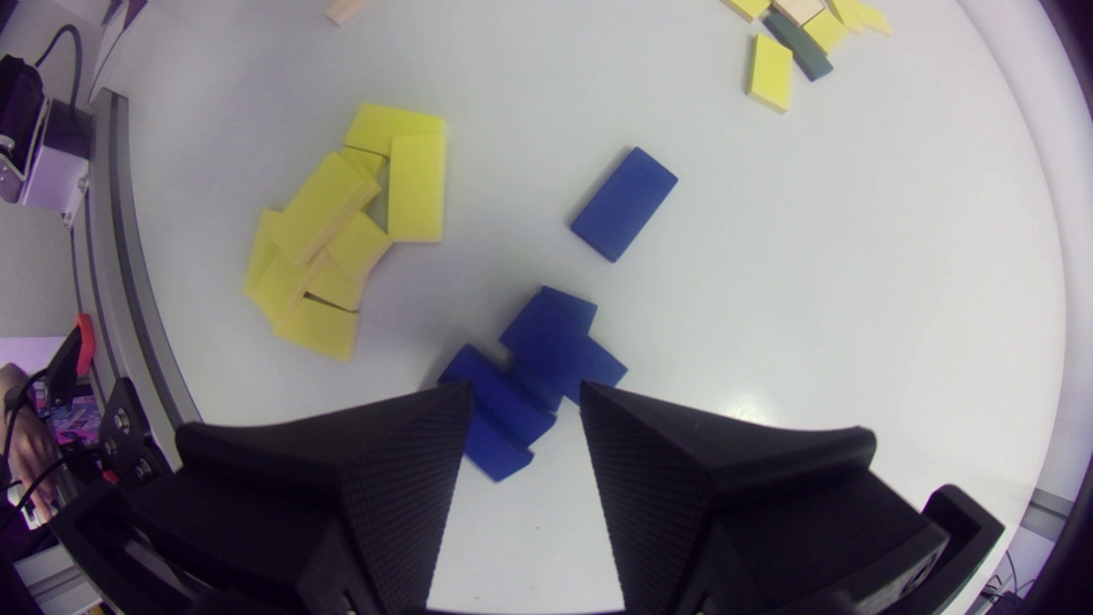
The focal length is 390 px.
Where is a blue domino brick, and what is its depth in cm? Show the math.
Location: (616, 214)
Edge pixels: (602, 186), (646, 221)
Size in pixels = √((646 − 602)² + (221 − 186)²) = 56 px
True size ≈ 2.1 cm
Distance from the camera = focal length × true size / size in pixels = 390 × 2.1 / 56 = 14.6 cm
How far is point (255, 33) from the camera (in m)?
0.160
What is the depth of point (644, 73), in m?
0.147
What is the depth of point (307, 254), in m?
0.130
